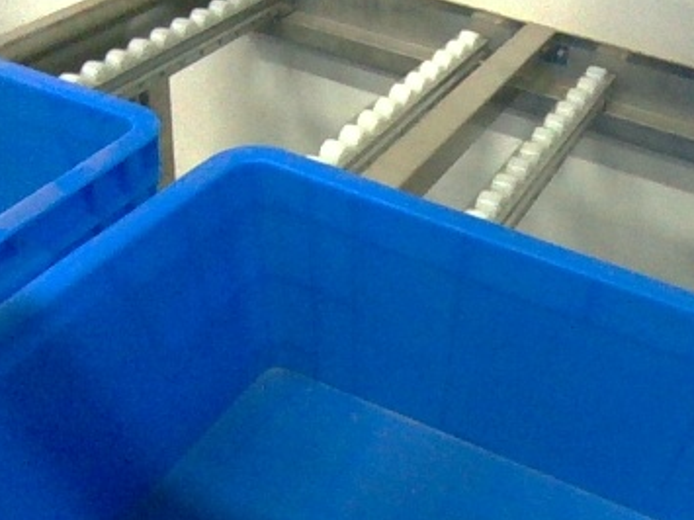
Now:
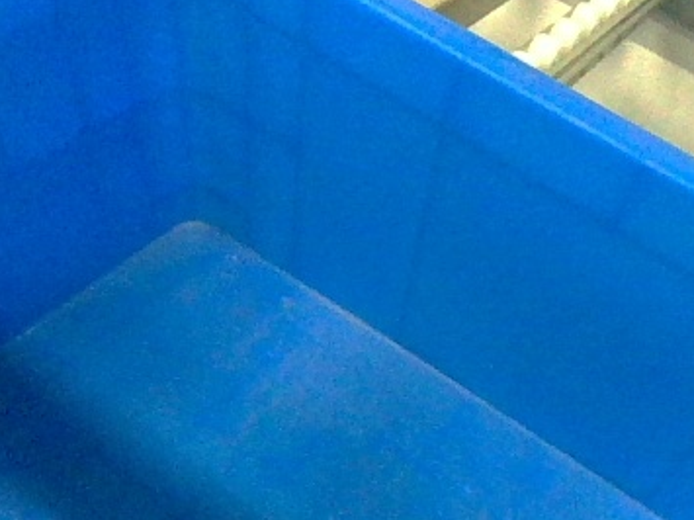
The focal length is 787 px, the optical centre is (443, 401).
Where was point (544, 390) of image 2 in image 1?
[559, 443]
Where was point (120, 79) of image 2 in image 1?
[226, 280]
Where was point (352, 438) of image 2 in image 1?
[425, 505]
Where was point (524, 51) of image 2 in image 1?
[490, 191]
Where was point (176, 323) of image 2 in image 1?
[279, 444]
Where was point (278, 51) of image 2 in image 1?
[335, 244]
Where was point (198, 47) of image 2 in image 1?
[275, 249]
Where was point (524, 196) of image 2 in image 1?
[522, 311]
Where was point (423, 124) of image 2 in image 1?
[444, 276]
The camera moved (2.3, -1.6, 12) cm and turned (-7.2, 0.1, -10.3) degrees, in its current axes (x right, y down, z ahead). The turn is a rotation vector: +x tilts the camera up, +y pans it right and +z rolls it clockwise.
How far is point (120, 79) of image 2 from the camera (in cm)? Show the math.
Same point in image 1: (226, 280)
Lens distortion: small
With the camera's turn undone = (226, 280) rotated by (7.2, -0.1, 10.3) degrees = (253, 138)
Parallax in x = 253 - 120 = 133 px
Pixels from centre = 253 - 443 = -190 px
Depth = (focal length * move right - pixels from centre * move ahead) / parallax = (787 * 2.3 - (-190) * 12) / 133 = (1810.1 - (-2280)) / 133 = 4090.1 / 133 = 30.8 cm
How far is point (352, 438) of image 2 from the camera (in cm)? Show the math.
Same point in image 1: (425, 505)
Lens distortion: small
With the camera's turn undone = (425, 505) rotated by (7.2, -0.1, 10.3) degrees = (414, 401)
Parallax in x = 414 - 352 = 62 px
Pixels from centre = 414 - 443 = -29 px
Depth = (focal length * move right - pixels from centre * move ahead) / parallax = (787 * 2.3 - (-29) * 12) / 62 = (1810.1 - (-348)) / 62 = 2158.1 / 62 = 34.8 cm
